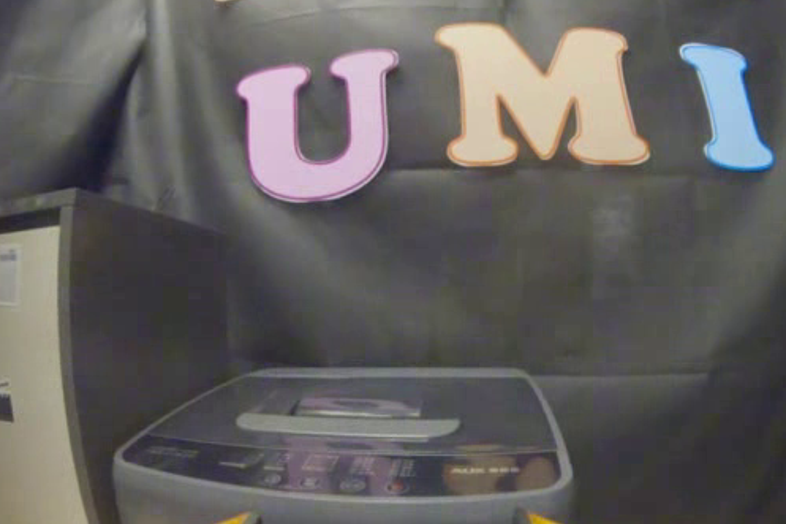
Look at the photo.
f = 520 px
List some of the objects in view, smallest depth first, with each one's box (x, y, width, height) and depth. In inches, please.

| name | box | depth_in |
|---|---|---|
| colorful letter cutout | [680, 43, 95, 128] | 28.4 |
| colorful letter cutout | [435, 24, 215, 142] | 28.8 |
| colorful letter cutout | [237, 49, 162, 154] | 32.9 |

